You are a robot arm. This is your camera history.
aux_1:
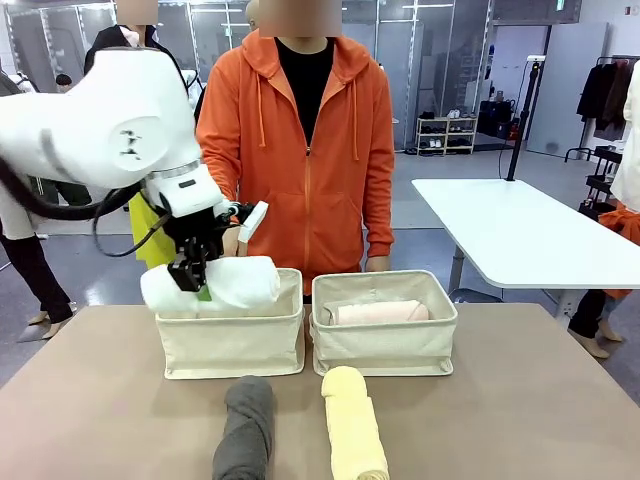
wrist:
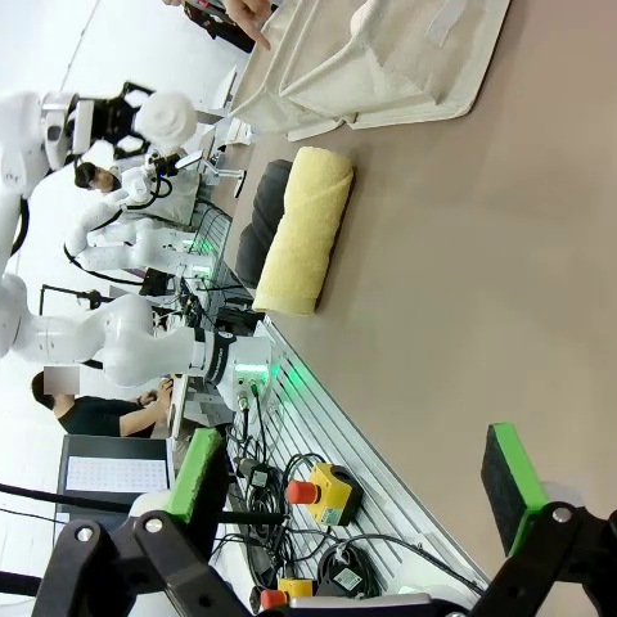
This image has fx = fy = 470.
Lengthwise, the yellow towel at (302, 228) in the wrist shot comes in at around 21 centimetres.
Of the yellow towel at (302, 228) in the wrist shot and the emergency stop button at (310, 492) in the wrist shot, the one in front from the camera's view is the yellow towel.
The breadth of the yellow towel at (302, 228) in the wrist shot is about 7 centimetres.
